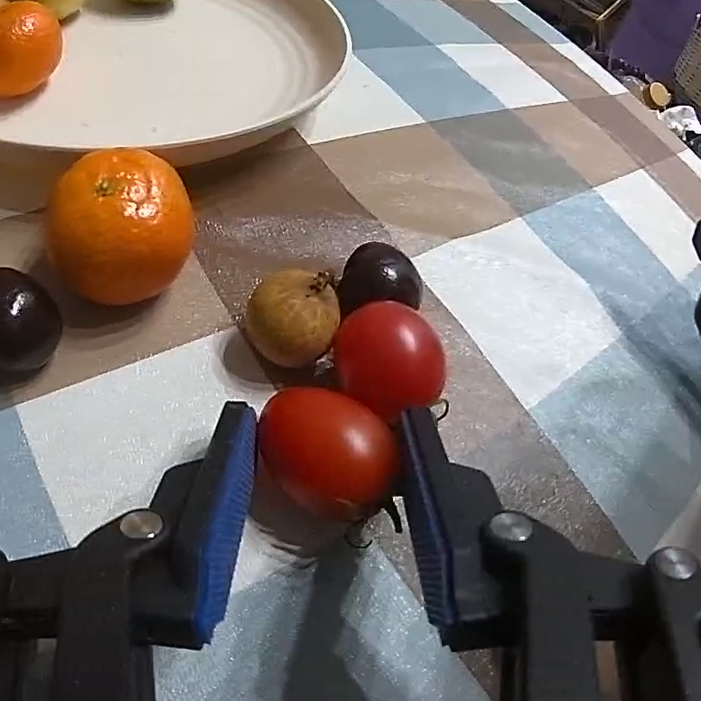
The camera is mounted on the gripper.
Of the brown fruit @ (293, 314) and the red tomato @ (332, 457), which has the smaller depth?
the red tomato

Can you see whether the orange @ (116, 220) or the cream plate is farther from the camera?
the cream plate

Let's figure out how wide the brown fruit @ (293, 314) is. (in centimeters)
2.4 cm

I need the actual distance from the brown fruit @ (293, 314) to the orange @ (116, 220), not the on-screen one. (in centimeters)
4.9 cm

